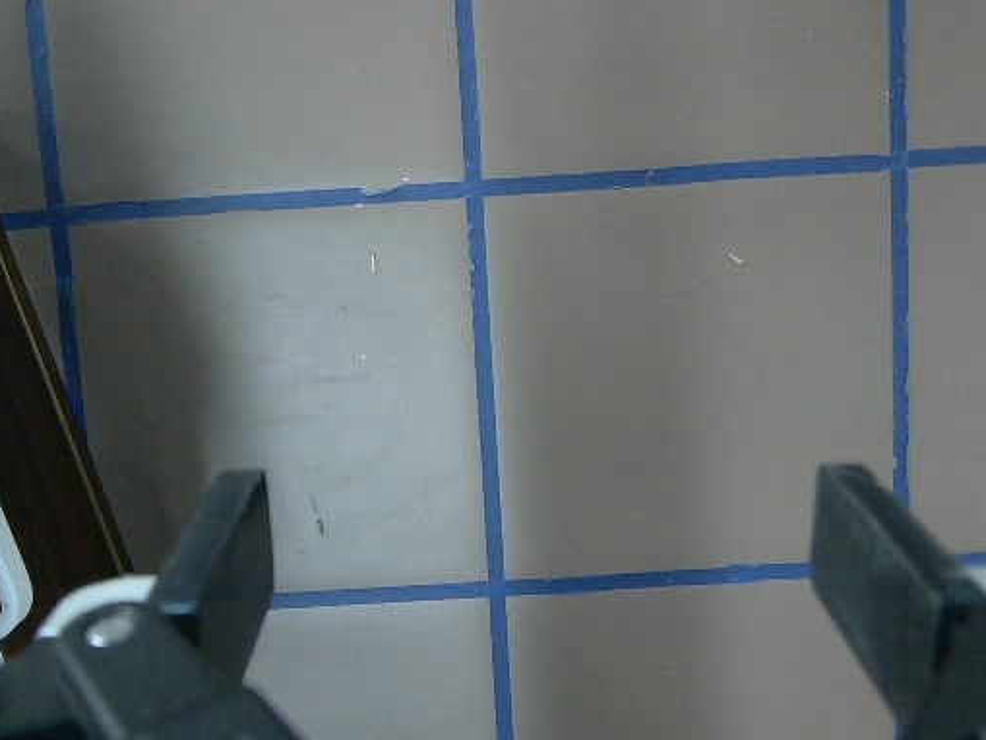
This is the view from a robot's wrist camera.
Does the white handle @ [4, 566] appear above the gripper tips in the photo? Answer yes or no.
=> No
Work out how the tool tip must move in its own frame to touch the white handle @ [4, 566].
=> Left: 20.4 centimetres / down: 12.0 centimetres / forward: 17.8 centimetres
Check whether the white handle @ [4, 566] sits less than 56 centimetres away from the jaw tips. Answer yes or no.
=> Yes
